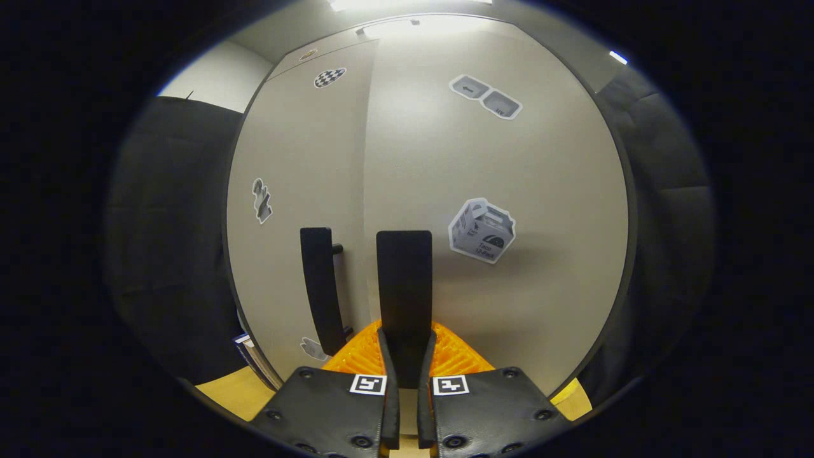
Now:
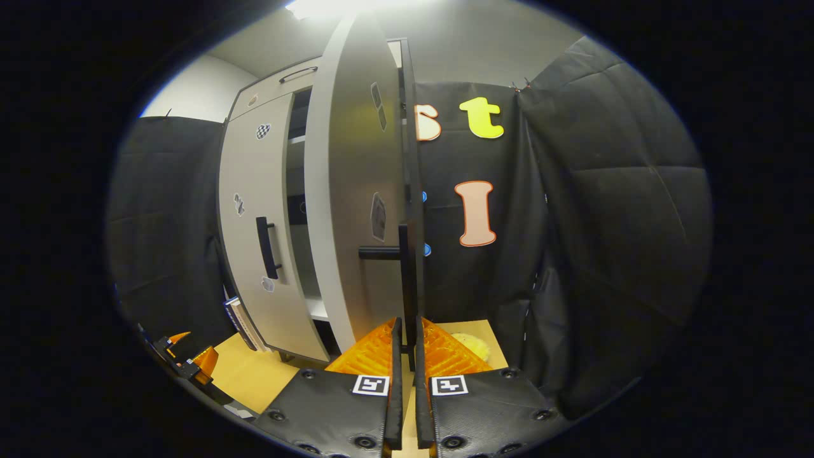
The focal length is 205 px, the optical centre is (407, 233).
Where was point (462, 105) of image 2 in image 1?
hidden
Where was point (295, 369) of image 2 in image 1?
hidden
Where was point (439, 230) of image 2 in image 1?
hidden
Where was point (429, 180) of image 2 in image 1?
hidden
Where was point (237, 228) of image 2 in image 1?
[255, 241]
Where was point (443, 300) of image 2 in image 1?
hidden
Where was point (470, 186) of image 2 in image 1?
hidden
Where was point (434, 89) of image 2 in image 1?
hidden
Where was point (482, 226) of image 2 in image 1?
hidden
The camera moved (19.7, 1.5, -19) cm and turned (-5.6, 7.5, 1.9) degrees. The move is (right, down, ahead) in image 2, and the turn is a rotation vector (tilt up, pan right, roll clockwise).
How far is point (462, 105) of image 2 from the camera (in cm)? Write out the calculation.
In image 1: hidden, so can't triangulate
Depth ≈ 83.6 cm
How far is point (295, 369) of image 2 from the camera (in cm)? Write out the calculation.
In image 1: hidden, so can't triangulate
Depth ≈ 49.5 cm
